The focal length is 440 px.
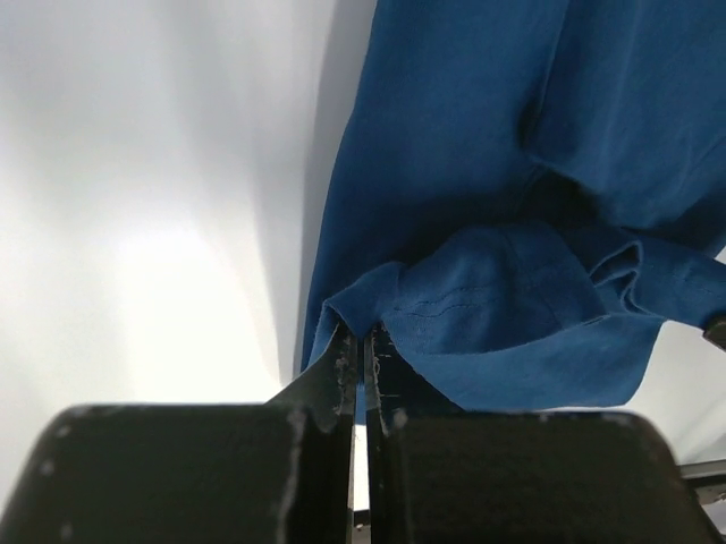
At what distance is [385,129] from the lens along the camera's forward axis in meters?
0.155

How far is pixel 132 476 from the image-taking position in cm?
3.2

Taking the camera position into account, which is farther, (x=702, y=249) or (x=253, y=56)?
(x=702, y=249)

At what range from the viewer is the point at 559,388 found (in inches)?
10.02

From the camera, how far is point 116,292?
191 millimetres

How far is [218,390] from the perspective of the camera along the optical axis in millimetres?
246

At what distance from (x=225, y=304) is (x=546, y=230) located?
14.3cm

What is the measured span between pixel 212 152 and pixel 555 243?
0.133m

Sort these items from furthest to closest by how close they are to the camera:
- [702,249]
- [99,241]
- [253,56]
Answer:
1. [702,249]
2. [99,241]
3. [253,56]

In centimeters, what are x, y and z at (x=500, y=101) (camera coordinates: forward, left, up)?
(15.5, -4.8, 5.8)

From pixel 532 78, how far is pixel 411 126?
4.4 cm

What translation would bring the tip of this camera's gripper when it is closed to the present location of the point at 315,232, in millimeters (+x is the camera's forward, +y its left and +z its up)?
(43, 18, 33)

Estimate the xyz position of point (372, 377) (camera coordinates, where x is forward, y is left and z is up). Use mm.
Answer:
(97, -2, -24)

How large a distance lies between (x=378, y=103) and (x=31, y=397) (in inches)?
8.79

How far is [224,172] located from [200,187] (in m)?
0.011

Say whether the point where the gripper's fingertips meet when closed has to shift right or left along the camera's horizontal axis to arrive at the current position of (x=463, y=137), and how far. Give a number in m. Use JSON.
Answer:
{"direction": "right", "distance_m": 0.038}

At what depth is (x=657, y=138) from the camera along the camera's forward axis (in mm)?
172

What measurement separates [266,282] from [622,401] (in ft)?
0.748

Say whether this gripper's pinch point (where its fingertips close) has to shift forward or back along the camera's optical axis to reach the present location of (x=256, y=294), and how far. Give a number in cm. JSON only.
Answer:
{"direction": "forward", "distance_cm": 5.7}

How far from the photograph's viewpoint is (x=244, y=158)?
6.46 inches

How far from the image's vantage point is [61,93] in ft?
0.459

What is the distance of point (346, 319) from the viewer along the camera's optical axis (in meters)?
0.130

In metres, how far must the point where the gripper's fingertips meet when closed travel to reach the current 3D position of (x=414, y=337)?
0.027

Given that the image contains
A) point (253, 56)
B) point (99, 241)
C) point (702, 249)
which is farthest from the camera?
point (702, 249)

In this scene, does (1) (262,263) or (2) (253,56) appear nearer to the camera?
(2) (253,56)

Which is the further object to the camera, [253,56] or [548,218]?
[548,218]

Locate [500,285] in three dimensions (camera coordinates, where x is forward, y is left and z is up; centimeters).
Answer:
(16.7, -5.2, -0.6)
